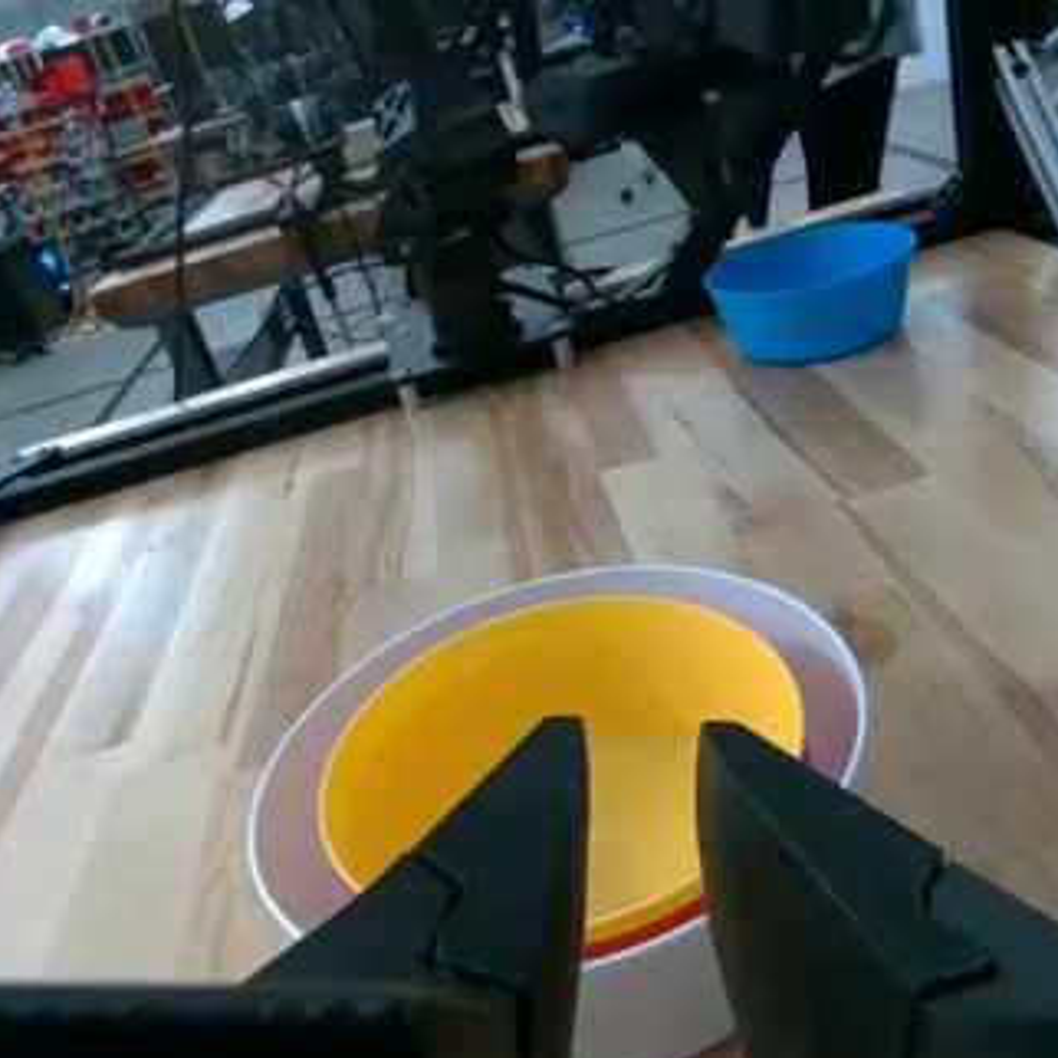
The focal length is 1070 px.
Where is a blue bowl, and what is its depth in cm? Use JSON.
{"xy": [793, 317], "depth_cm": 57.4}
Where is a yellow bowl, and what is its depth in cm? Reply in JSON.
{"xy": [632, 662], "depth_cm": 30.6}
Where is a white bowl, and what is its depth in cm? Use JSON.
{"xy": [655, 1016], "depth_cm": 22.8}
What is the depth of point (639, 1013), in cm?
22.5
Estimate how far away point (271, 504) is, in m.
0.626
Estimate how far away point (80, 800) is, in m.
0.405
